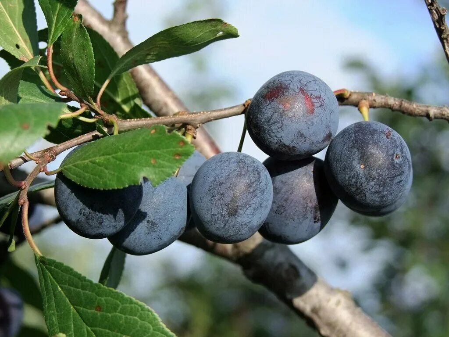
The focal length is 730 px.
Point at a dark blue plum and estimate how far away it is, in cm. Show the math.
Pixel: (369, 168)
Edge pixels: (351, 125), (388, 212)
Size in pixels = sqrt((388 - 351)^2 + (212 - 125)^2) = 95 px
Real size ≈ 2.5 cm
Depth = focal length * real size / size in pixels = 730 * 2.5 / 95 = 19.2 cm
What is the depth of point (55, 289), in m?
0.18
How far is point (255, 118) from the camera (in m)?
0.19
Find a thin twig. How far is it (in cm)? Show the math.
Pixel: (134, 125)
Edge pixels: (0, 168), (246, 104)
Size in pixels = sqrt((246 - 0)^2 + (168 - 104)^2) = 254 px
Real size ≈ 6.6 cm
Depth = focal length * real size / size in pixels = 730 * 6.6 / 254 = 19.0 cm
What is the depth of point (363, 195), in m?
0.19
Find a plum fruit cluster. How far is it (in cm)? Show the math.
Pixel: (251, 181)
Edge pixels: (68, 224), (405, 144)
Size in pixels = sqrt((405 - 68)^2 + (224 - 144)^2) = 346 px
Real size ≈ 9.0 cm
Depth = focal length * real size / size in pixels = 730 * 9.0 / 346 = 19.0 cm
